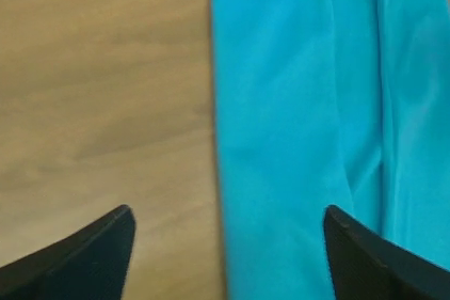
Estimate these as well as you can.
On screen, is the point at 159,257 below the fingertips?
Yes.
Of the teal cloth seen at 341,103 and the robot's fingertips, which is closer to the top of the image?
The teal cloth seen at 341,103 is nearer the top of the image than the robot's fingertips.
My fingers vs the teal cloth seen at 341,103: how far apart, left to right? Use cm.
It's 8.7 cm right.
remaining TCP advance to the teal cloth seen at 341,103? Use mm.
Approx. 177 mm.
